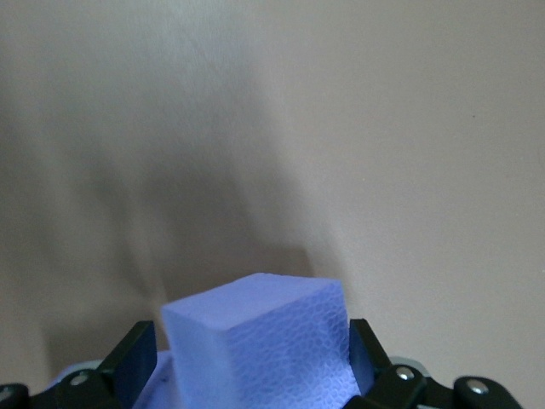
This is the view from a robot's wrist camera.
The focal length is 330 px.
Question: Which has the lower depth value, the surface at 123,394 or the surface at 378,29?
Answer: surface at 123,394

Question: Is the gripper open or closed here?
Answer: The gripper is open, with its black fingers spread apart.

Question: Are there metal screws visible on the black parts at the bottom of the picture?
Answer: Yes, shiny screw heads can be seen on the black parts.

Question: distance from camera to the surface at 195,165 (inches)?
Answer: 7.6

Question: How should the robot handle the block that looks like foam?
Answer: Grip it gently by its sides so it doesn't get squashed or dented.

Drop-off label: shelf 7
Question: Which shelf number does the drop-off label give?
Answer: Shelf 7

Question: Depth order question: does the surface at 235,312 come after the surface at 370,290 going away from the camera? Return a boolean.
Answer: False

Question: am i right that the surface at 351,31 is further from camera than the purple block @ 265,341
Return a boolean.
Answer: True

